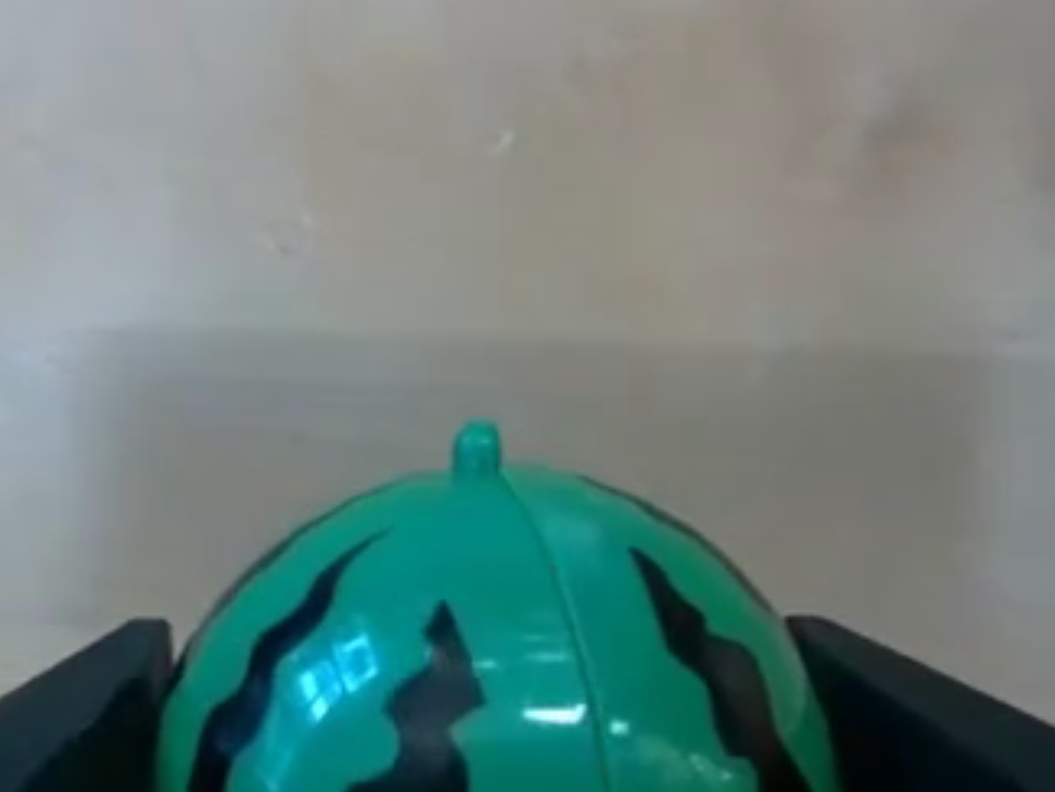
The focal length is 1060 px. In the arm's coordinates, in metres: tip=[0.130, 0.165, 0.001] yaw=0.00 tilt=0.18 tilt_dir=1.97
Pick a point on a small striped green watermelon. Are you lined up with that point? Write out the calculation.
Small striped green watermelon: pixel (486, 774)
Going straight down, the gripper lands at: (499, 677)
Offset right in the image: about -0.002 m
Offset up in the image: about 0.006 m, after correcting for the viewing angle (in raw pixels, the point is below the landing spot)
Image right, in the arm's axes = (cos(yaw), sin(yaw)) = (cos(0.00), sin(0.00)) = (1.000, 0.000)
Image up, in the arm's axes = (-sin(yaw), cos(yaw)) = (0.000, 1.000)
Move = offset right * image right + offset up * image up = -0.002 * (1.000, 0.000) + 0.006 * (0.000, 1.000) = (-0.002, 0.006) m
New position = tip + move = (0.130, 0.165) + (-0.002, 0.006) = (0.128, 0.171) m
Length of the move = sqrt((-0.002)^2 + 0.006^2) = 0.006 m
Lined up (within 0.02 m)? 0.006 < 0.02, so yes
